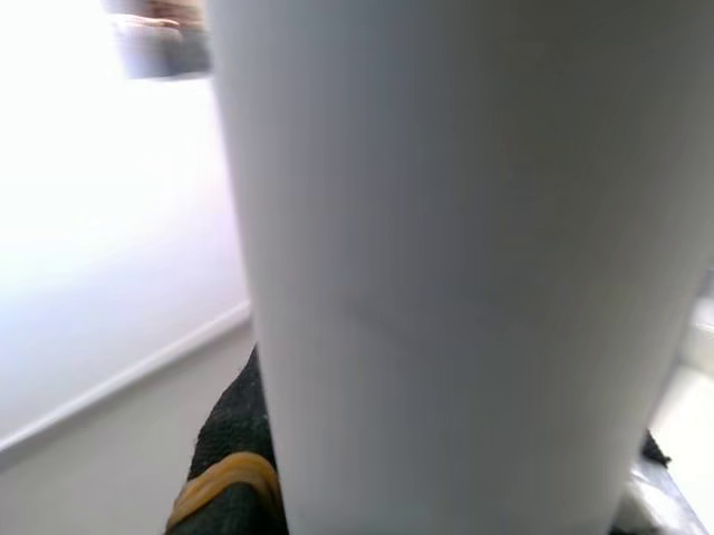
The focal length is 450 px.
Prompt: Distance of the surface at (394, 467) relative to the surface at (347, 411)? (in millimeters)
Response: 11mm

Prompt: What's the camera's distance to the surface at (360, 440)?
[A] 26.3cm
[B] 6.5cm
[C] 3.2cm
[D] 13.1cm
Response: B

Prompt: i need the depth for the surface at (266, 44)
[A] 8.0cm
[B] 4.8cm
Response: B

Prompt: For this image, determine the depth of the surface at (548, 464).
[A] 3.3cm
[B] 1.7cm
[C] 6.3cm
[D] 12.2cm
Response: C

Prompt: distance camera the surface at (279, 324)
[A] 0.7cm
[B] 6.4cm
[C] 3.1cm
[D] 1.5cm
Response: B

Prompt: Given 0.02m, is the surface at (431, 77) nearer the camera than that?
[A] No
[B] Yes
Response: A

